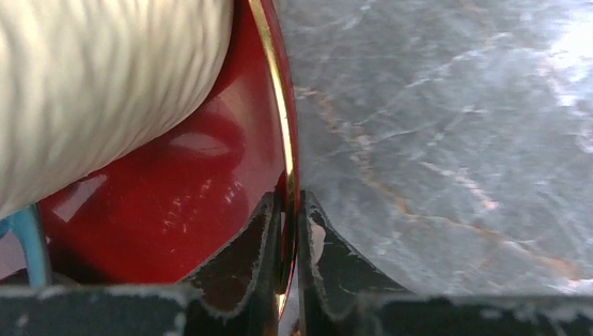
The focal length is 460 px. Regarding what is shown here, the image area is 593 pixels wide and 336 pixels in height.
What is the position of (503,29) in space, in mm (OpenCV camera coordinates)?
(50, -34, 110)

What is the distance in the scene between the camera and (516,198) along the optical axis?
12.9 centimetres

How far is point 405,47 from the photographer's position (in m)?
0.120

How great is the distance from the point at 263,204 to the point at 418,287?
0.209 ft

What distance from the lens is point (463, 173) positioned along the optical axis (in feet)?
0.431

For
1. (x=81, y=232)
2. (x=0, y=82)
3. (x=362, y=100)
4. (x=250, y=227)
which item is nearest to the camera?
(x=0, y=82)

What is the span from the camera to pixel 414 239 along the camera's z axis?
0.147 m

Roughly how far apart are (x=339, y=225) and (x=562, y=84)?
0.077 m

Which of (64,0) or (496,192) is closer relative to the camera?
(64,0)

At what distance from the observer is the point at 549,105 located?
115 millimetres

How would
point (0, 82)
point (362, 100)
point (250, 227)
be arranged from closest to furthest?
point (0, 82), point (250, 227), point (362, 100)

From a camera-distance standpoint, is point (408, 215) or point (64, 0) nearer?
point (64, 0)

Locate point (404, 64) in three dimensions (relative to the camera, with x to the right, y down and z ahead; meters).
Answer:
(0.029, -0.028, 0.122)

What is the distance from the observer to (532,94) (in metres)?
0.115

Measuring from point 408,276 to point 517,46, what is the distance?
0.263 feet

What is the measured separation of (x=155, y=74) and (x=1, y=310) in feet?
0.271

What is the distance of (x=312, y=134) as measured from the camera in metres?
0.142

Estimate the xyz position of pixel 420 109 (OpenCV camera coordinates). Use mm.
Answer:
(34, -16, 127)

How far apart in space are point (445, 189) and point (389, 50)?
0.044 metres

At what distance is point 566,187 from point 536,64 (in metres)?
0.035

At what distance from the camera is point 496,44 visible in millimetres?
113

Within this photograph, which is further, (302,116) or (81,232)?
(81,232)

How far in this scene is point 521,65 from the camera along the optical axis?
0.370 ft
